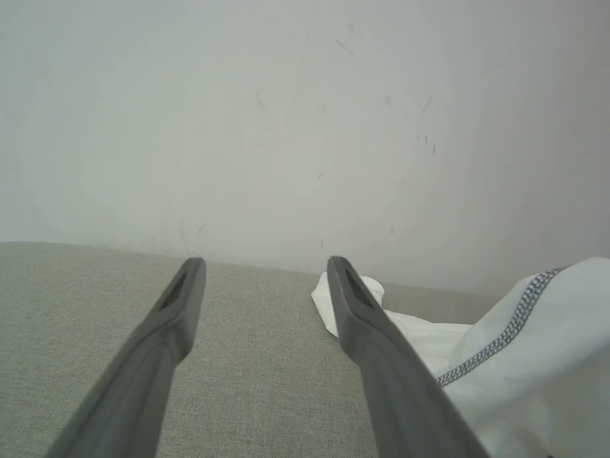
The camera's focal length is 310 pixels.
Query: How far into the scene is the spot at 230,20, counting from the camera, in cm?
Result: 44.0 cm
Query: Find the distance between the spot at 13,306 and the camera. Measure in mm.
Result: 283 mm
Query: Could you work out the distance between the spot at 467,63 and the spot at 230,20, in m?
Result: 0.362 m
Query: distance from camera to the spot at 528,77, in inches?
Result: 19.8 in
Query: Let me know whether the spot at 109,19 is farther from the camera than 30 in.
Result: No
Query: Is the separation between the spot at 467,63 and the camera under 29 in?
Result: Yes
